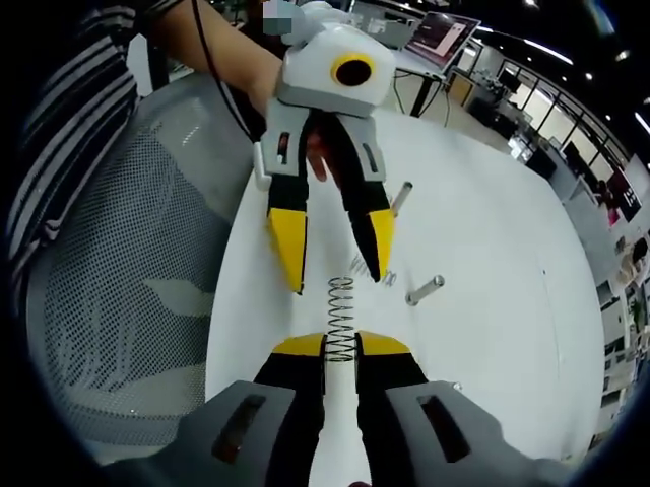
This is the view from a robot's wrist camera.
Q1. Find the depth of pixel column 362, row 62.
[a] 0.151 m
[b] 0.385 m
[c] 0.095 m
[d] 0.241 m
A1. c

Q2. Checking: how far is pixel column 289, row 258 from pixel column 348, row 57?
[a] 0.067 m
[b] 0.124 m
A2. b

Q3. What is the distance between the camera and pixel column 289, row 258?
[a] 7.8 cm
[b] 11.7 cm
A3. b

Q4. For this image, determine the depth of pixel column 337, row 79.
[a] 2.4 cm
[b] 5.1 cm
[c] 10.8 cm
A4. c

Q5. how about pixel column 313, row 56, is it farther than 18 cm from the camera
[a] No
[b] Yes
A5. a

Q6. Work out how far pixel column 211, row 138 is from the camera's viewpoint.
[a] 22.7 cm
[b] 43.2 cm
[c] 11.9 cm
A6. a

